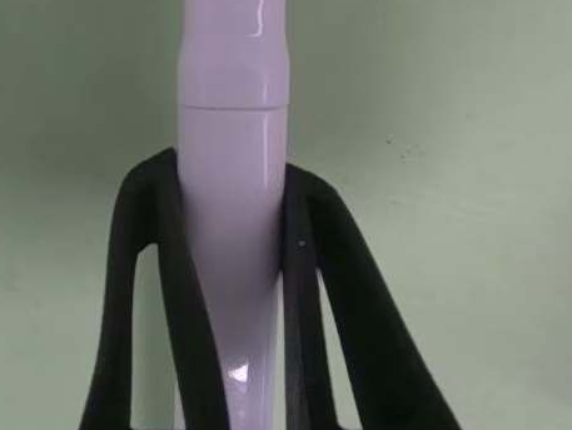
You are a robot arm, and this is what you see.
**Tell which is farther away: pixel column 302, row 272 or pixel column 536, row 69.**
pixel column 536, row 69

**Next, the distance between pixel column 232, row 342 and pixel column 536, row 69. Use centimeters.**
7.4 centimeters

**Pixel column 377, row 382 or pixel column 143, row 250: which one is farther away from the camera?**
pixel column 143, row 250

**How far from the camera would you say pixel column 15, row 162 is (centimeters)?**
13.9 centimeters

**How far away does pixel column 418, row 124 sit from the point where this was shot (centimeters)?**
15.1 centimeters

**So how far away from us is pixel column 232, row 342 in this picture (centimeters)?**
12.6 centimeters

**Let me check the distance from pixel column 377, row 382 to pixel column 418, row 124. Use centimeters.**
6.8 centimeters

